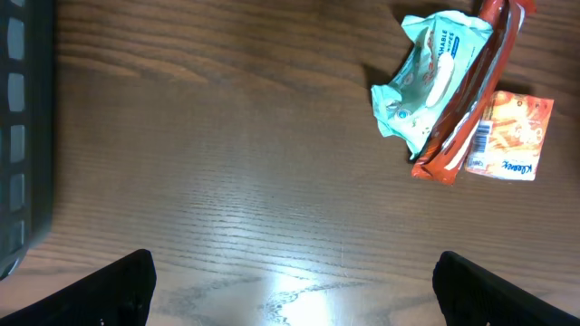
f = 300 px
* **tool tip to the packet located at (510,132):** 25.1 cm
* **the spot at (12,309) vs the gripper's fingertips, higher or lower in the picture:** lower
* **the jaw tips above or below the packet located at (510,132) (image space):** below
